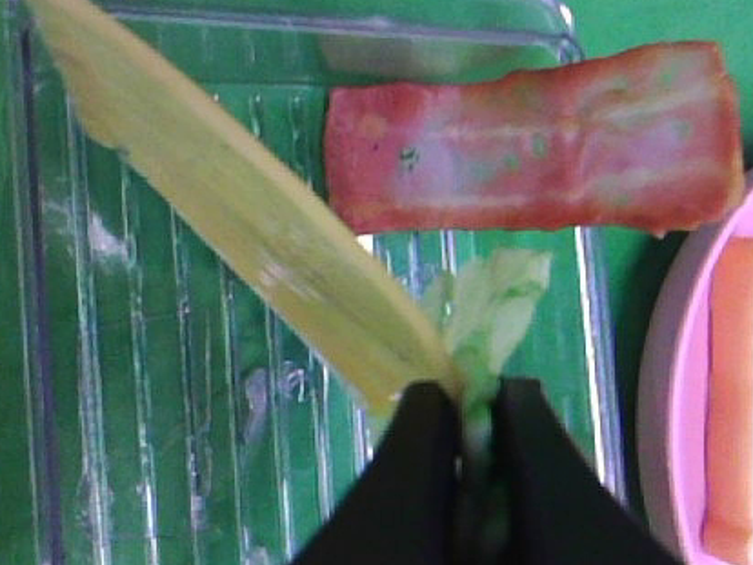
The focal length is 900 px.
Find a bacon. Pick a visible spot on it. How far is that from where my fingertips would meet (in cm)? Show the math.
Where the fingertips would meet: at (463, 444), depth ≈ 12.1 cm
Bacon: at (626, 138), depth ≈ 21.9 cm
Ahead = object depth − fingertip depth = 21.9 − 12.1 = 9.8 cm
Right of the fingertips ≈ 4.0 cm
Down from the fingertips ≈ -4.9 cm
Straight-line distance = √(ahead² + right² + down²) = √(9.8² + 4.0² + (-4.9)²) = 11.7 cm
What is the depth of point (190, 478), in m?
0.220
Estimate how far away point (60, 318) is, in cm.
20.8
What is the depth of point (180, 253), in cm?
22.3
